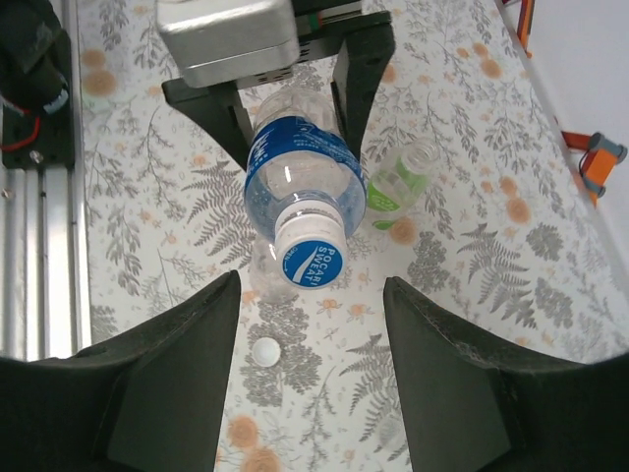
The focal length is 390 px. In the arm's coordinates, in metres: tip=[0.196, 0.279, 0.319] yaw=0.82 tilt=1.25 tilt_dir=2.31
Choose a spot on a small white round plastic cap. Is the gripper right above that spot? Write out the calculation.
Small white round plastic cap: at (266, 348)
Where the gripper would land: (305, 291)
Error right in the picture ≈ 0.013 m, ignoring height (the point only appears left of the landing spot because of the viewpoint)
Error up in the picture ≈ 0.000 m
Picture right, in the arm's axes = (cos(yaw), sin(yaw)) = (cos(0.82), sin(0.82)) = (0.682, 0.731)
Picture up, in the arm's axes = (-sin(yaw), cos(yaw)) = (-0.731, 0.682)
Move = error right × picture right + error up × picture up = 0.013 × (0.682, 0.731) + 0.000 × (-0.731, 0.682) = (0.009, 0.010) m
Goal = tip + move = (0.196, 0.279) + (0.009, 0.010) = (0.205, 0.289) m
Length of the move = √(0.009² + 0.010²) = 0.013 m
Lined up (within 0.02 m)? 0.013 < 0.02, so yes
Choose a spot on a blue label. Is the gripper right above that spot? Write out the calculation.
Blue label: at (298, 137)
Where the gripper would land: (305, 291)
Error right in the picture ≈ -0.004 m
Error up in the picture ≈ 0.077 m
Picture right, in the arm's axes = (cos(yaw), sin(yaw)) = (cos(0.82), sin(0.82)) = (0.682, 0.731)
Picture up, in the arm's axes = (-sin(yaw), cos(yaw)) = (-0.731, 0.682)
Move = error right × picture right + error up × picture up = -0.004 × (0.682, 0.731) + 0.077 × (-0.731, 0.682) = (-0.059, 0.050) m
Goal = tip + move = (0.196, 0.279) + (-0.059, 0.050) = (0.137, 0.329) m
Length of the move = √((-0.059)² + 0.050²) = 0.077 m
Lined up (within 0.02 m)? 0.077 ≥ 0.02, so no
